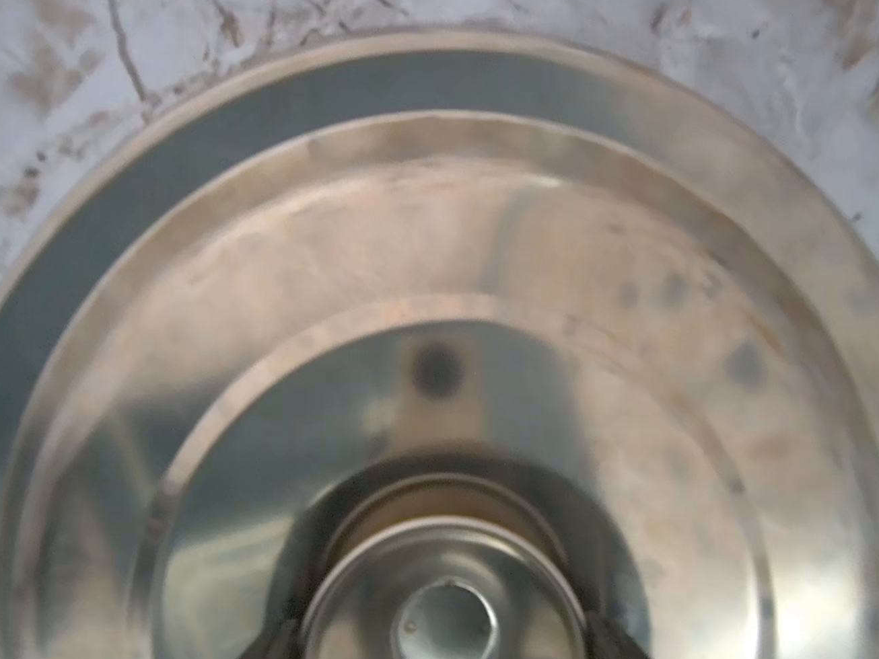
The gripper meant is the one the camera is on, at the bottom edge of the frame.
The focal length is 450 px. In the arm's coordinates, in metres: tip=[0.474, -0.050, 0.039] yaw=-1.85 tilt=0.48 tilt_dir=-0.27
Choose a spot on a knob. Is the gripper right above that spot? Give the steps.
Knob: pixel (445, 634)
Spot straight below the gripper: (448, 643)
Error right in the picture ≈ -0.001 m
Error up in the picture ≈ 0.006 m
Picture right, in the arm's axes = (cos(yaw), sin(yaw)) = (cos(-1.85), sin(-1.85)) = (-0.276, -0.961)
Picture up, in the arm's axes = (-sin(yaw), cos(yaw)) = (0.961, -0.276)
Move = error right * picture right + error up * picture up = -0.001 * (-0.276, -0.961) + 0.006 * (0.961, -0.276) = (0.006, -0.001) m
Target = tip + move = (0.474, -0.050) + (0.006, -0.001) = (0.480, -0.051) m
Length of the move = sqrt(0.006^2 + (-0.001)^2) = 0.006 m
Lined up (within 0.02 m)? 0.006 < 0.02, so yes
